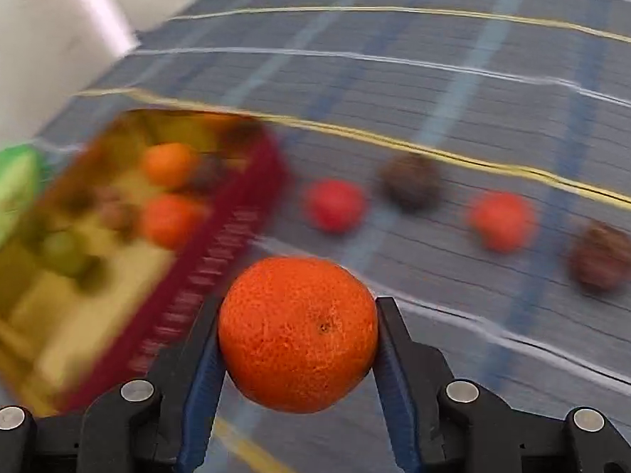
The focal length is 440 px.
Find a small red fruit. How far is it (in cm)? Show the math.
Location: (332, 203)
Opposite edges: (304, 206), (366, 206)
Size in pixels = 366 − 304 = 62 px
Real size ≈ 3.7 cm
Depth = focal length × real size / size in pixels = 440 × 3.7 / 62 = 26.3 cm
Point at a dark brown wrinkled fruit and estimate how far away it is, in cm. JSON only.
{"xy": [605, 255], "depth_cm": 17.5}
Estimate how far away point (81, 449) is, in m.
0.060
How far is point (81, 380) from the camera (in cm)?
18.8
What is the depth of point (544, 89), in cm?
30.2
